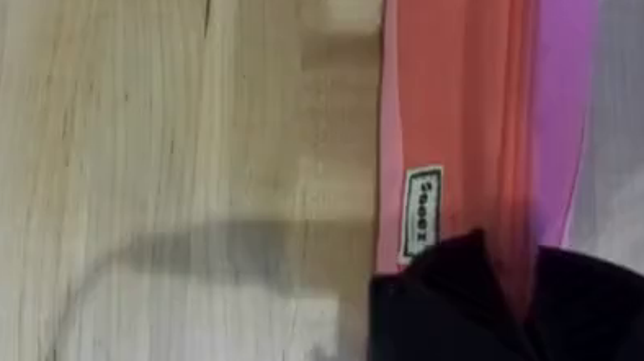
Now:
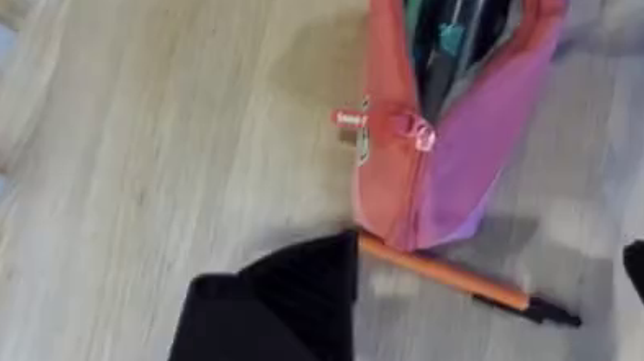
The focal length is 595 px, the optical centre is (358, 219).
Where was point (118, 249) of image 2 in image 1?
out of view
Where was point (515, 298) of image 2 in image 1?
out of view
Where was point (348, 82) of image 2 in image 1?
[337, 141]
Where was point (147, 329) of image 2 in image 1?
out of view
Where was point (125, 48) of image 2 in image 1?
out of view
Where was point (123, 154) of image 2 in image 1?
[15, 299]
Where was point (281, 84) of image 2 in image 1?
[241, 157]
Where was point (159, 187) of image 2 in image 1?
[80, 339]
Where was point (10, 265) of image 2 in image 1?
out of view
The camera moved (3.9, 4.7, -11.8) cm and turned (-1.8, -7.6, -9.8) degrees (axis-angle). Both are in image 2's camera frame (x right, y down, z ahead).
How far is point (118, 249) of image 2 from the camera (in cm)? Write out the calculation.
In image 1: out of view, so can't triangulate
Depth by eye ~ 38.9 cm
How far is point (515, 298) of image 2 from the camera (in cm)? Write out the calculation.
In image 1: out of view, so can't triangulate
Depth by eye ~ 35.5 cm
